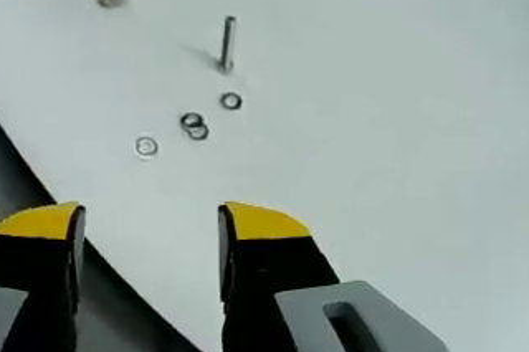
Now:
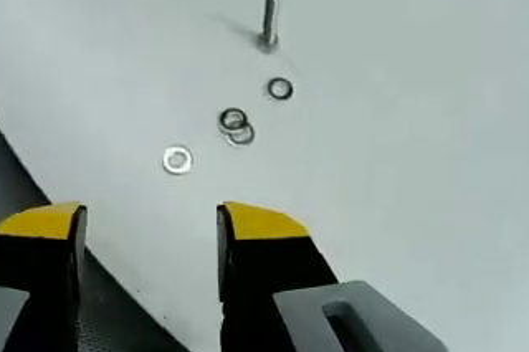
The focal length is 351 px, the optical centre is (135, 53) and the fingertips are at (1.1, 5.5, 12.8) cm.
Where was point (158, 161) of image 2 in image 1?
[130, 148]
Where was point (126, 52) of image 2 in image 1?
[108, 64]
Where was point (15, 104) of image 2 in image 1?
[13, 100]
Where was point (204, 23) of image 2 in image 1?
[173, 48]
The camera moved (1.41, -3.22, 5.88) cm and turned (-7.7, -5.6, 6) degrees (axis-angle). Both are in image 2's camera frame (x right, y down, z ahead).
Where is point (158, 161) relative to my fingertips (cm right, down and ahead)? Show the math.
Same point in image 1: (130, 148)
Lens distortion: small
Without the rotation = (130, 148) rotated by (7.7, 5.6, -6) degrees = (171, 97)
Shift in y = 97 - 161 = -64 px
Pixels from centre = 97 - 53 = 44 px
Depth = (focal length · move down - pixels from centre · move ahead) / shift = (351 · (-3.22) - 44 · 5.88) / (-64) = (-1130.22 - 258.72) / (-64) = -1388.94 / (-64) = 21.7 cm
Right of the camera ≈ 1.5 cm
Down from the camera ≈ 6.9 cm
Offset = (right, down, depth) - fingertips = (1.5, 6.9, 21.7) - (1.1, 5.5, 12.8) = (0.4, 1.4, 8.9) cm
Between the fingers? no
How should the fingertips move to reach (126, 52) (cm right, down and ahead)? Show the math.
Same point in image 1: (108, 64)
Lens distortion: small
Without the rotation = (108, 64) rotated by (7.7, 5.6, -6) degrees = (141, 18)
Shift in y = 18 - 52 = -34 px
Pixels from centre = 18 - 53 = -35 px
Depth = (focal length · move down - pixels from centre · move ahead) / shift = (351 · (-3.22) - (-35) · 5.88) / (-34) = (-1130.22 - (-205.8)) / (-34) = -924.42 / (-34) = 27.2 cm
Right of the camera = (x - centre x) · depth / focal length = (126 - 135) · 27.2 / 351 = -0.7 cm
Down from the camera = (y - centre y) · depth / focal length = (52 - 53) · 27.2 / 351 = -0.1 cm
Offset = (right, down, depth) - fingertips = (-0.7, -0.1, 27.2) - (1.1, 5.5, 12.8) = (-1.8, -5.6, 14.4) cm
Between the fingers? no
